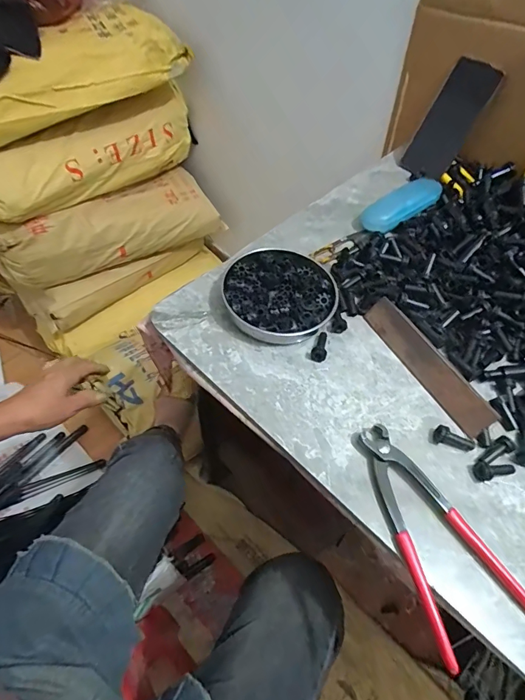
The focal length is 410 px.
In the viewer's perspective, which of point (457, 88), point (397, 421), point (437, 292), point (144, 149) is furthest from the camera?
point (144, 149)

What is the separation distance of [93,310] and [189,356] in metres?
0.867

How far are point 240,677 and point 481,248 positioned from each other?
598 millimetres

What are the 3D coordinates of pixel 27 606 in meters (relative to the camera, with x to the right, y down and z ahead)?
(-0.260, 0.283, 0.447)

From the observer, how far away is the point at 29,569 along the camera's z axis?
0.469m

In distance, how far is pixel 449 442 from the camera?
0.433 m

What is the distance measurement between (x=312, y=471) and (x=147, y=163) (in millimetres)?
1062

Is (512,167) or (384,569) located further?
(384,569)

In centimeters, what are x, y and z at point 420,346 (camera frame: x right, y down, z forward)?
(17.9, -0.3, 47.1)

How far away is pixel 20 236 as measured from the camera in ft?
3.320

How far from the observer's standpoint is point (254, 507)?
1.108 meters

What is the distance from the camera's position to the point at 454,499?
0.404 metres

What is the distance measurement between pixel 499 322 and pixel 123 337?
1117 millimetres

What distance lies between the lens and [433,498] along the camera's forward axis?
392 millimetres

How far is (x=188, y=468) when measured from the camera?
1.129 meters

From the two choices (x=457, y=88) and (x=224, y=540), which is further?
(x=224, y=540)

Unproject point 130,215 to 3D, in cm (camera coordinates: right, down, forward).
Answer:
(-37.5, -38.4, 115.8)

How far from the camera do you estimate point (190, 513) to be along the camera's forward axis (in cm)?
111.1

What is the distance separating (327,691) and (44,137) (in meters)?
1.456

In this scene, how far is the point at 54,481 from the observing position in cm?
117.7

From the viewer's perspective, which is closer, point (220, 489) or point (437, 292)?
point (437, 292)

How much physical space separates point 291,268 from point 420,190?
265 millimetres

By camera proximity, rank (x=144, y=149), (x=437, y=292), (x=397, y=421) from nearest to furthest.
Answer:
(x=397, y=421)
(x=437, y=292)
(x=144, y=149)
